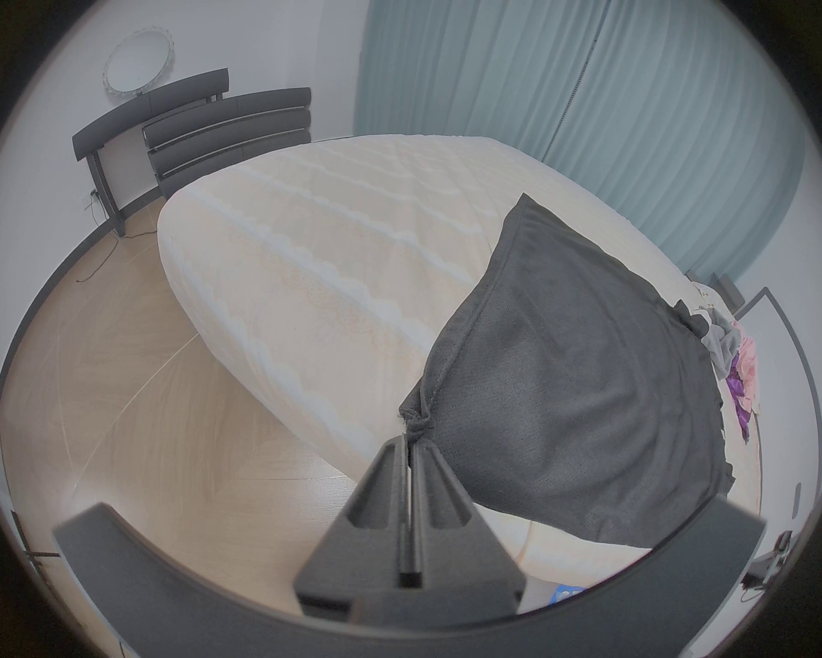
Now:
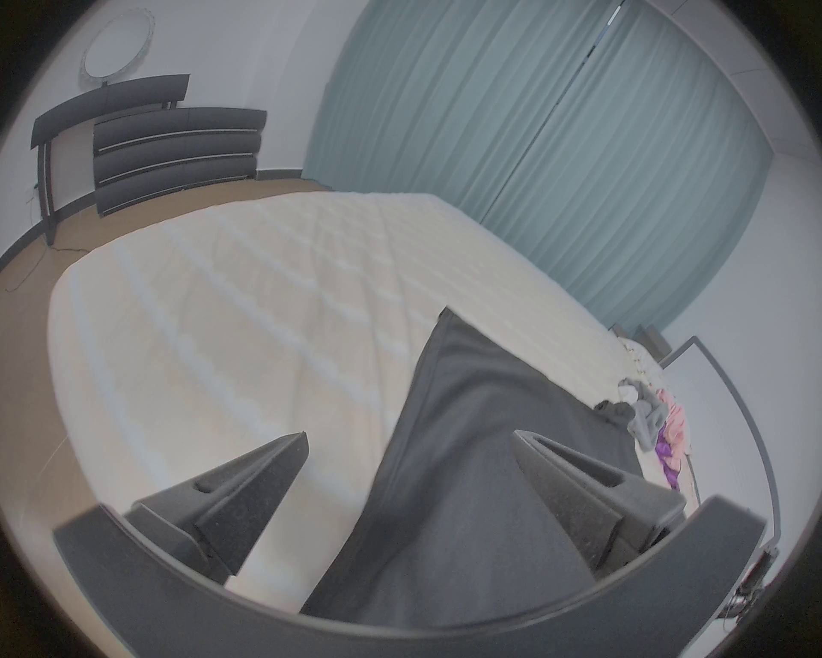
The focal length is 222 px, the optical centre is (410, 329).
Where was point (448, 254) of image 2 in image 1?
[515, 174]
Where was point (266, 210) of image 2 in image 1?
[352, 143]
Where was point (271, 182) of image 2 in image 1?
hidden
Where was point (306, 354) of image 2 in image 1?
[418, 206]
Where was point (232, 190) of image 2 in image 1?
hidden
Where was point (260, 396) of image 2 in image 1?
[389, 221]
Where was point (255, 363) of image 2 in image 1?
[381, 207]
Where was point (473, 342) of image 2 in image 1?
[550, 222]
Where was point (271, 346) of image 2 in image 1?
[390, 201]
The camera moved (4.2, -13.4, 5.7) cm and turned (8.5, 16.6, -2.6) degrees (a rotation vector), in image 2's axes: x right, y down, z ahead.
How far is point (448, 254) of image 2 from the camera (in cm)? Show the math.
Same point in image 1: (515, 174)
Lens distortion: too large to triangulate
Depth ≈ 55.3 cm
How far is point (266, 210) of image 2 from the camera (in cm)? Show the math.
Same point in image 1: (352, 143)
Lens distortion: too large to triangulate
Depth ≈ 33.2 cm
